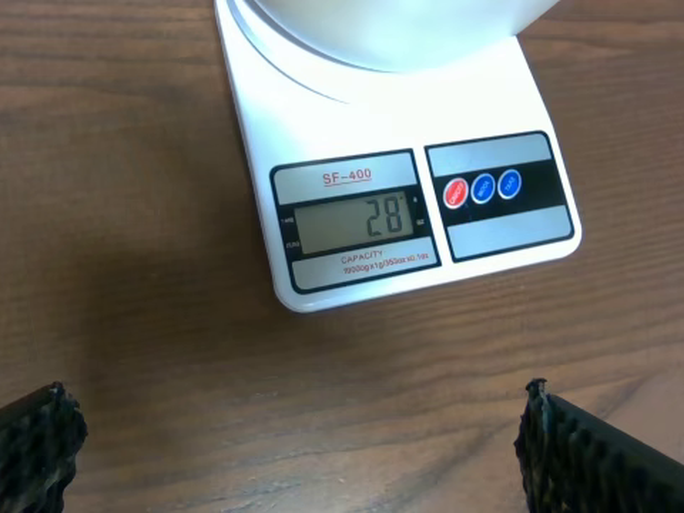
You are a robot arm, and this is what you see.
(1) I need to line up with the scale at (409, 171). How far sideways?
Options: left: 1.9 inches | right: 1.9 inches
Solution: right: 1.9 inches
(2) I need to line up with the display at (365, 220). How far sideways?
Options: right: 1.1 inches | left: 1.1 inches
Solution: right: 1.1 inches
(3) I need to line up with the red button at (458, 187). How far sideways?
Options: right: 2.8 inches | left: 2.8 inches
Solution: right: 2.8 inches
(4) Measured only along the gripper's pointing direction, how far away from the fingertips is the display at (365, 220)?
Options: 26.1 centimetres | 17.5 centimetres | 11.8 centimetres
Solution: 11.8 centimetres
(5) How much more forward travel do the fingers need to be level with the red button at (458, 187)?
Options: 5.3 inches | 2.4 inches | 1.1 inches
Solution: 5.3 inches
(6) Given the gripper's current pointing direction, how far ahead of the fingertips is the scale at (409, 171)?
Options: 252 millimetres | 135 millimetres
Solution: 135 millimetres
